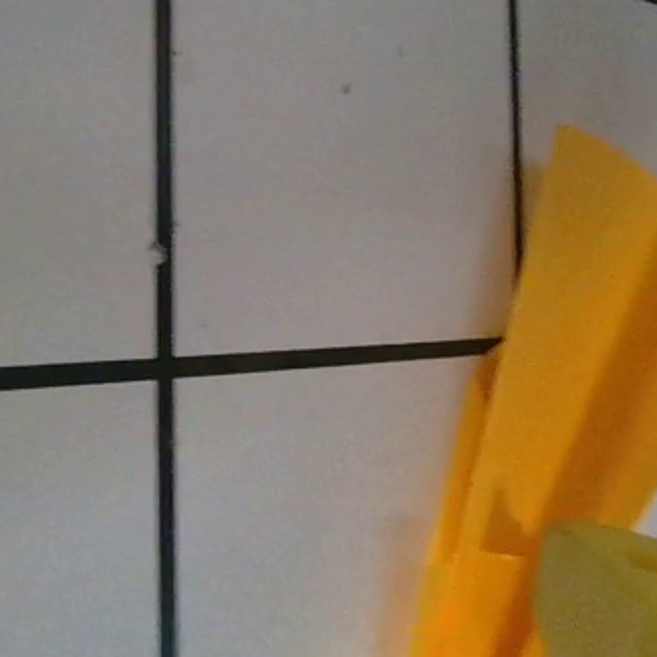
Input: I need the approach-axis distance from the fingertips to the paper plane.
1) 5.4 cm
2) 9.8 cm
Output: 2
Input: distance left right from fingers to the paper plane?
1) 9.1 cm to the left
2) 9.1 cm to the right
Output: 2
